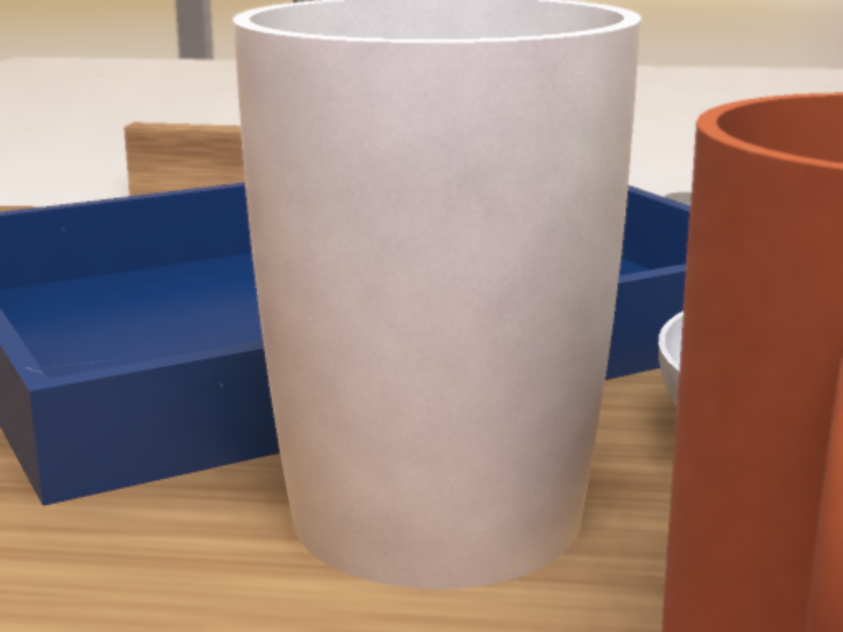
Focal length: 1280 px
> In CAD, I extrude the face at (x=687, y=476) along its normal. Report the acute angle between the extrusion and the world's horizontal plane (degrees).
0
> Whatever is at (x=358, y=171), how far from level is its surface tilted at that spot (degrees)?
88
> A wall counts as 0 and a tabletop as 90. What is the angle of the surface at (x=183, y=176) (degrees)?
0
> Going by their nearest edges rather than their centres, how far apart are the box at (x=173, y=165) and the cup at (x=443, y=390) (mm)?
254
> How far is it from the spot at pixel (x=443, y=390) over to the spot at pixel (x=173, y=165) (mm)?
346
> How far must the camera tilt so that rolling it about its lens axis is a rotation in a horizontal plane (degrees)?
71
